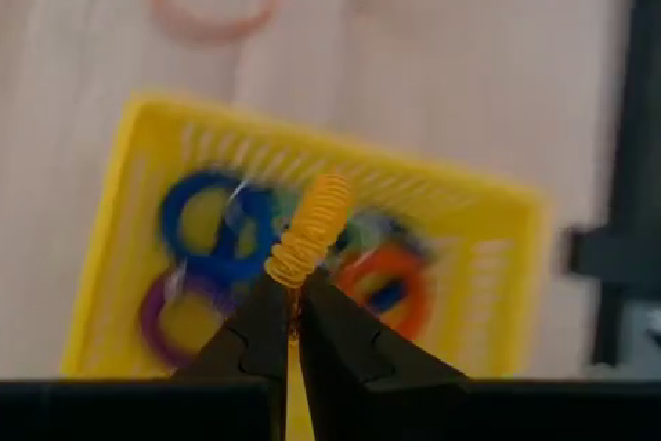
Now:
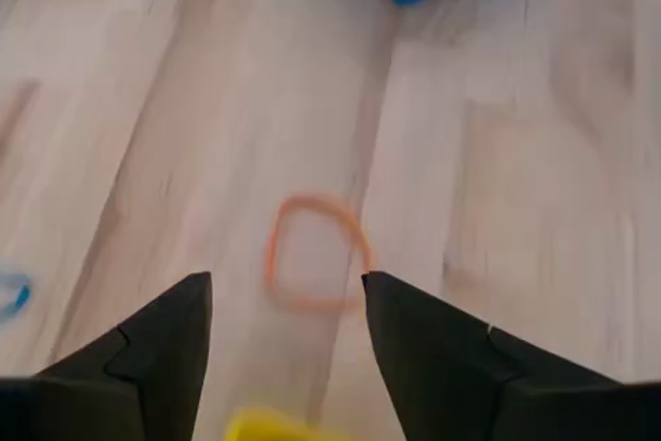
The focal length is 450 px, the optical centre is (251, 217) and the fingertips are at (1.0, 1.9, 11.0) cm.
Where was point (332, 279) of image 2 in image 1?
[232, 2]
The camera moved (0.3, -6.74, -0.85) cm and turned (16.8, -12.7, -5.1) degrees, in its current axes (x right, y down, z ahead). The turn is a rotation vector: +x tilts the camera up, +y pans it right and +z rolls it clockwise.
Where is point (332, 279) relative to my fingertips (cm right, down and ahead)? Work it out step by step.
In image 1: (232, 2)
Lens distortion: small
Corrected for the turn = (232, 2) rotated by (-16.8, 12.7, 5.1) degrees = (343, 149)
Disparity in y = 149 − 279 = -130 px
Pixels from centre = 149 − 217 = -68 px
Depth = (focal length × move down − pixels from centre × move ahead) / disparity = (450 × (-6.74) − (-68) × (-0.85)) / (-130) = (-3033 − 57.8) / (-130) = -3090.8 / (-130) = 23.8 cm
Right of the camera = (x − centre x) × depth / focal length = (332 − 251) × 23.8 / 450 = 4.3 cm
Down from the camera = (y − centre y) × depth / focal length = (279 − 217) × 23.8 / 450 = 3.3 cm
Offset = (right, down, depth) − fingertips = (4.3, 3.3, 23.8) − (1.0, 1.9, 11.0) = (3.3, 1.4, 12.8) cm
Between the fingers? no
